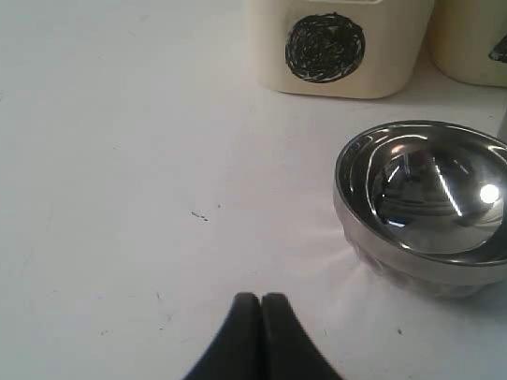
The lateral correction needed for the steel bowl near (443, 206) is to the right.
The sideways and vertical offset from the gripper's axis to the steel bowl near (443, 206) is 4 inches right and 1 inch down.
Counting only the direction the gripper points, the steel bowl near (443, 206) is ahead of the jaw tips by 6 inches.
